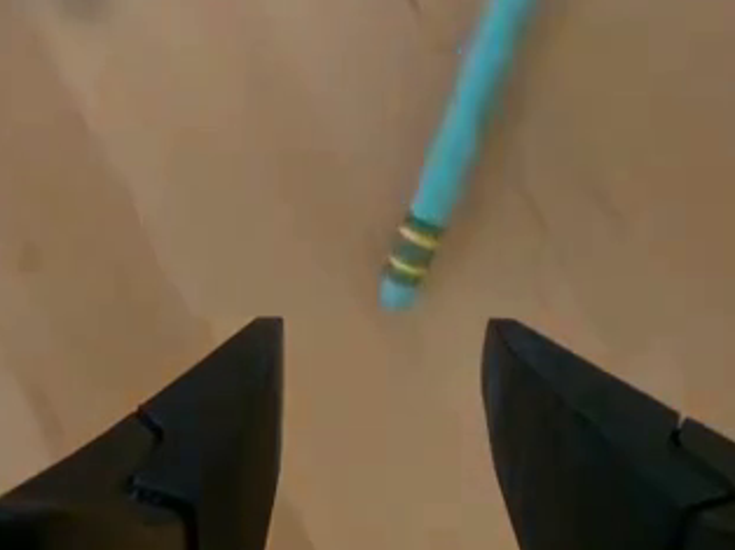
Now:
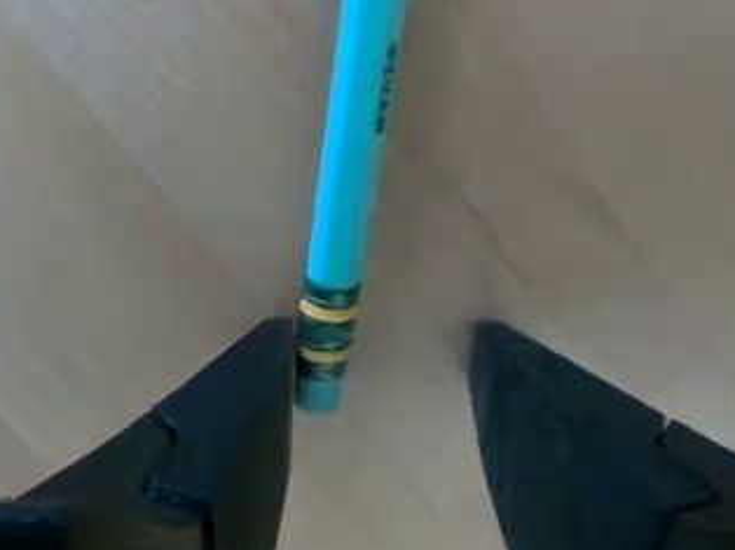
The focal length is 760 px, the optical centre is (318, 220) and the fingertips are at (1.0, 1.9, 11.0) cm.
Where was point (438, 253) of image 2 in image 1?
[499, 227]
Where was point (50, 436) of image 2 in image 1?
[210, 304]
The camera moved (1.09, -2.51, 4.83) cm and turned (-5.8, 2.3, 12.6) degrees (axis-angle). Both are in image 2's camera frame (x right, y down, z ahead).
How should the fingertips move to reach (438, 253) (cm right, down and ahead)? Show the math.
Match in image 1: (499, 227)
Lens distortion: small
Without the rotation = (499, 227) rotated by (5.8, -2.3, -12.6) degrees = (457, 114)
Parallax in y = 114 - 253 = -139 px
Pixels from centre = 114 - 220 = -106 px
Depth = (focal length * move down - pixels from centre * move ahead) / parallax = (760 * (-2.51) - (-106) * 4.83) / (-139) = (-1907.6 - (-511.98)) / (-139) = -1395.62 / (-139) = 10.0 cm
Right of the camera = (x - centre x) * depth / focal length = (438 - 318) * 10.0 / 760 = 1.6 cm
Down from the camera = (y - centre y) * depth / focal length = (253 - 220) * 10.0 / 760 = 0.4 cm
Offset = (right, down, depth) - fingertips = (1.6, 0.4, 10.0) - (1.0, 1.9, 11.0) = (0.6, -1.5, -1.0) cm
Between the fingers? maybe
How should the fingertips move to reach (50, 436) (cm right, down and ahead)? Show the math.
Match in image 1: (210, 304)
Lens distortion: small
Without the rotation = (210, 304) rotated by (5.8, -2.3, -12.6) degrees = (192, 252)
Parallax in y = 252 - 436 = -184 px
Pixels from centre = 252 - 220 = 32 px
Depth = (focal length * move down - pixels from centre * move ahead) / parallax = (760 * (-2.51) - 32 * 4.83) / (-184) = (-1907.6 - 154.56) / (-184) = -2062.16 / (-184) = 11.2 cm
Right of the camera = (x - centre x) * depth / focal length = (50 - 318) * 11.2 / 760 = -3.9 cm
Down from the camera = (y - centre y) * depth / focal length = (436 - 220) * 11.2 / 760 = 3.2 cm
Offset = (right, down, depth) - fingertips = (-3.9, 3.2, 11.2) - (1.0, 1.9, 11.0) = (-4.9, 1.3, 0.2) cm
Between the fingers? maybe
